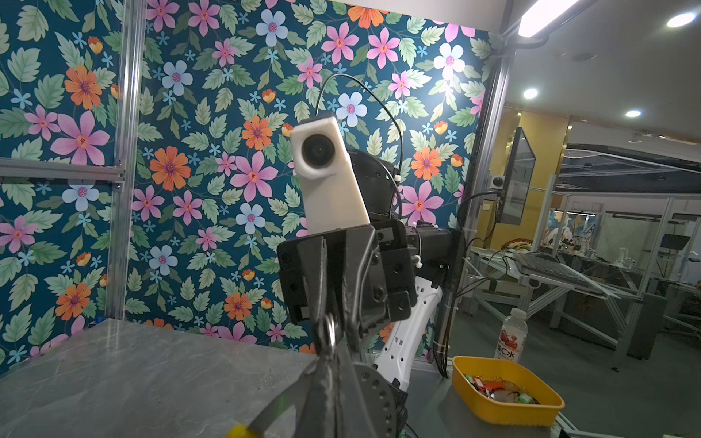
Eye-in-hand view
### depth of the spot at (x=105, y=79)
Measure in centimetres.
63.5 cm

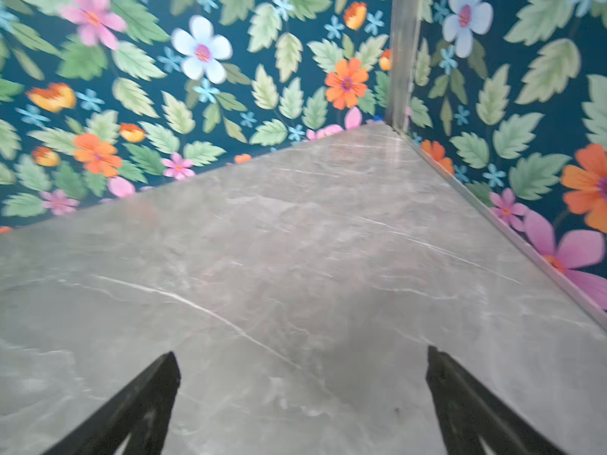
### depth of the spot at (x=245, y=87)
Measure in centimetres.
46.3 cm

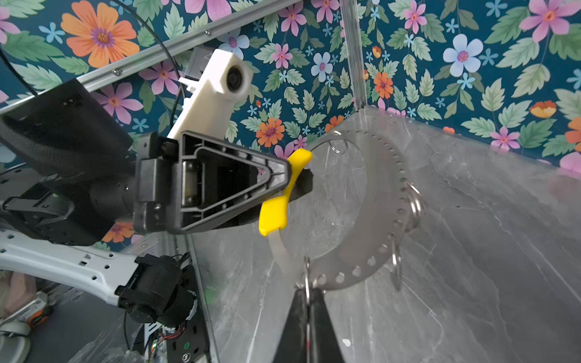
### depth of the spot at (x=148, y=328)
Measure in centimetres.
48.5 cm

